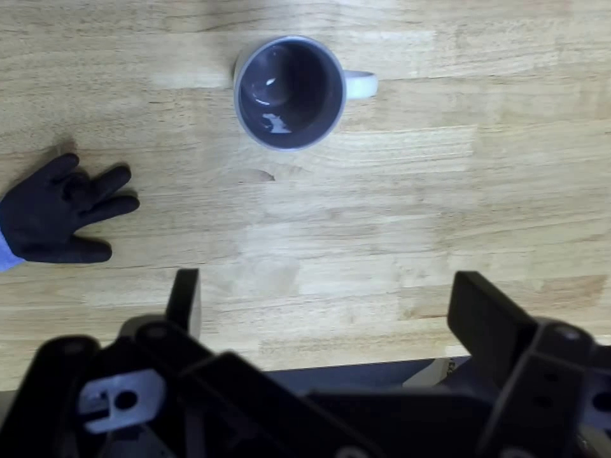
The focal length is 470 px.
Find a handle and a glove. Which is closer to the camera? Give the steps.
Handle: pixel (361, 80), depth ≈ 36.9 cm
Glove: pixel (24, 228), depth ≈ 49.8 cm
Compare the depths: 36.9 < 49.8
Closer to the camera: handle
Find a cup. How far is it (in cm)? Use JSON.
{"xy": [293, 84], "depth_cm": 45.6}
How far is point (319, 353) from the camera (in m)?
0.627
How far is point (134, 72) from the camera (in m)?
0.452
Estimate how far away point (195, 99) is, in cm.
46.8
